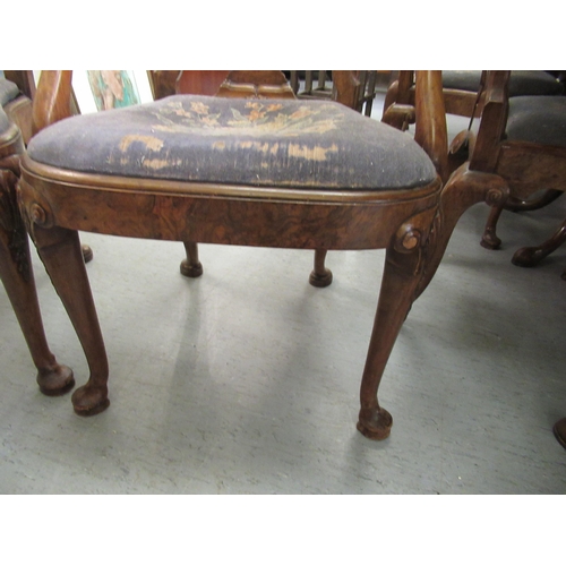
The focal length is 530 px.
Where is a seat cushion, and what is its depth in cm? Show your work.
Location: (239, 146)
Edge pixels: (32, 139), (429, 160)
Apparent size = sqrt((429 - 32)^2 + (160 - 139)^2) = 398 px
Real size: about 50.0 cm
Depth = focal length * real size / apparent size = 530 * 50.0 / 398 = 66.6 cm
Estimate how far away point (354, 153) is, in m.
0.650
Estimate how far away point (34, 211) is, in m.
0.710
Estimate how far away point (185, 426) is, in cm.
97.5
